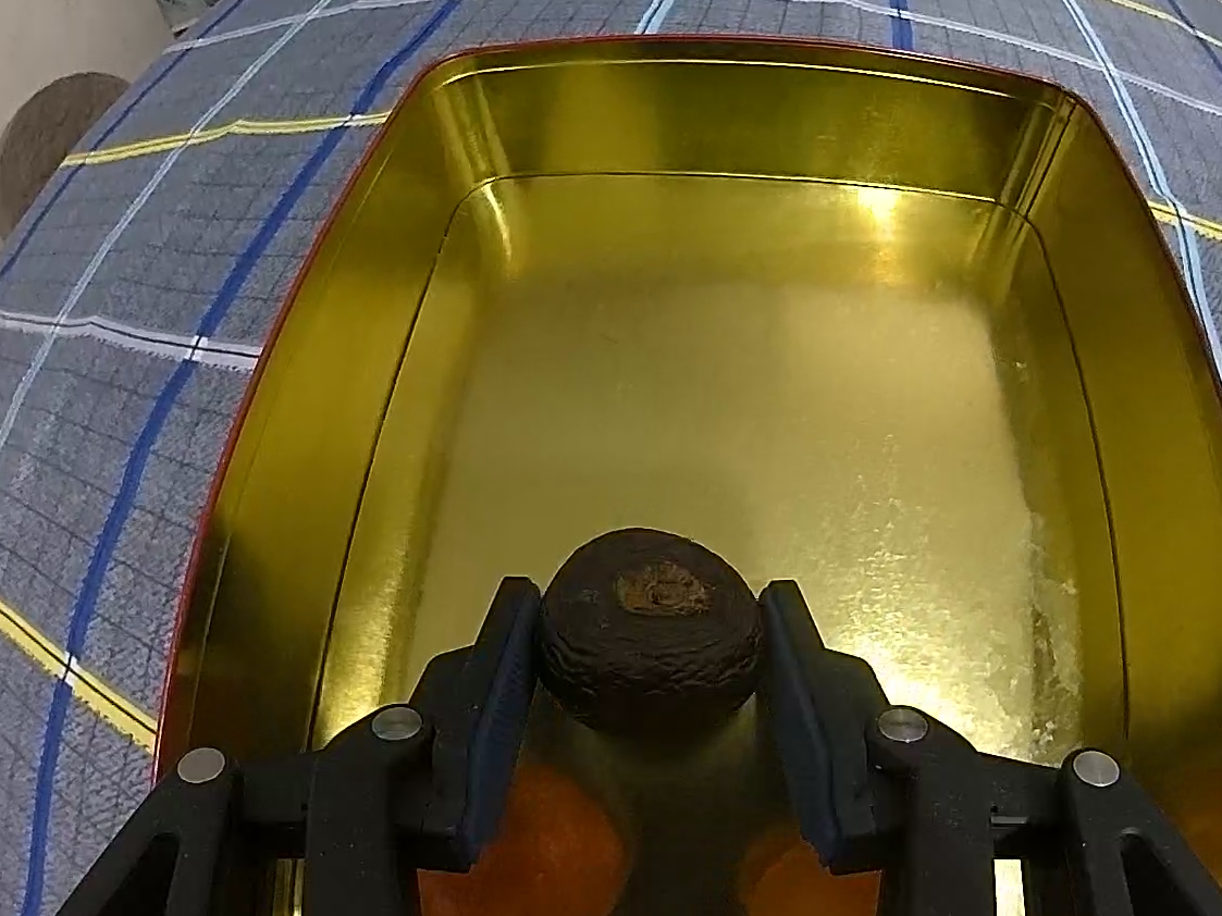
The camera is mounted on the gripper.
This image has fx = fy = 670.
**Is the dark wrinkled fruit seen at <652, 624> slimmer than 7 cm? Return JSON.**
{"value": true}

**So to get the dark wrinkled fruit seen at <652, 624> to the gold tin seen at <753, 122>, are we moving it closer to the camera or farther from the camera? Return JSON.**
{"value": "farther"}

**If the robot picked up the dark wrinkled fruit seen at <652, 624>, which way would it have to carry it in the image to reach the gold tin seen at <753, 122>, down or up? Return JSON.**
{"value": "up"}

